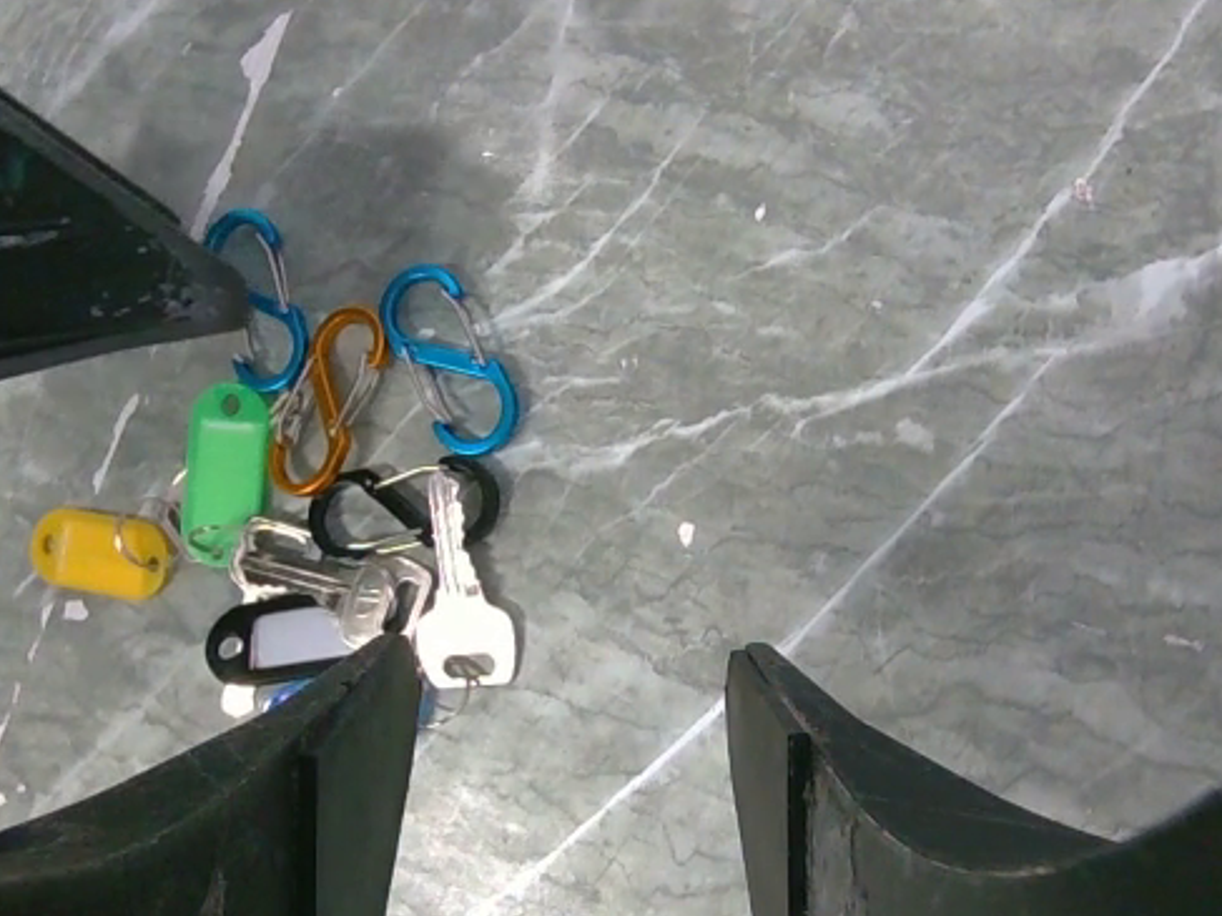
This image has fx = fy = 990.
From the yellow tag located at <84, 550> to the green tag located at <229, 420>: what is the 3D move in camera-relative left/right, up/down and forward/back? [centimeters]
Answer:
right 4.6; up 3.5; back 1.4
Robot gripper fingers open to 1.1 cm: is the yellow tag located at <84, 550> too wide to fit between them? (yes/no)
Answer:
Yes.
